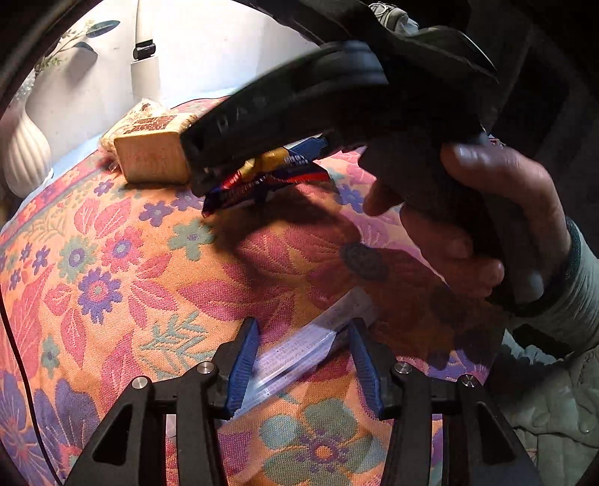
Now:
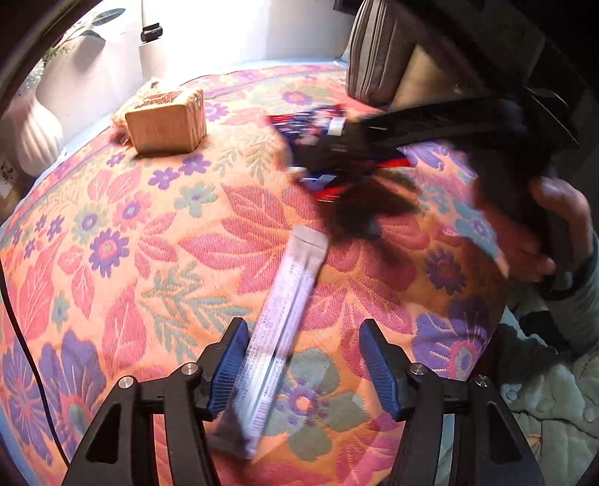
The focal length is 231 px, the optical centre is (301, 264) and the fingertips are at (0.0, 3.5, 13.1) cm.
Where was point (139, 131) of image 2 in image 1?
[129, 158]
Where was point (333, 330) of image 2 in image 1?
[349, 378]
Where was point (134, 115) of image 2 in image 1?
[123, 141]
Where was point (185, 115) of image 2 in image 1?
[178, 144]
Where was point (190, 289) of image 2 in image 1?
[194, 342]
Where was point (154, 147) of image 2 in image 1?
[144, 177]
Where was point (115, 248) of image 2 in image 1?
[106, 291]
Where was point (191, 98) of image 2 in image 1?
[184, 125]
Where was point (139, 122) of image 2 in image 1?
[129, 149]
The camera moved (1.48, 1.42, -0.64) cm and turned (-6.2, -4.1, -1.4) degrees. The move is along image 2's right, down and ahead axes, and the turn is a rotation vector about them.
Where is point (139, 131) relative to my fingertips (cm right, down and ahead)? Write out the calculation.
Match in image 1: (129, 158)
Lens distortion: too large to triangulate
Depth ≈ 14.8 cm
Right of the camera ≈ -15.0 cm
Down from the camera ≈ -12.4 cm
From the fingertips = (right, down, depth) - fingertips = (-15.0, -12.4, 14.8) - (0.0, 3.5, 13.1) = (-15.0, -15.9, 1.7) cm
If I closed now, would that point be between the fingertips? no
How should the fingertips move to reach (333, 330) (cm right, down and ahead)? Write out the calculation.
Match in image 1: (349, 378)
Lens distortion: too large to triangulate
Depth ≈ 12.6 cm
Right of the camera ≈ 1.8 cm
Down from the camera ≈ 3.8 cm
From the fingertips = (right, down, depth) - fingertips = (1.8, 3.8, 12.6) - (0.0, 3.5, 13.1) = (1.8, 0.3, -0.5) cm
If I closed now, would that point be between the fingertips? yes
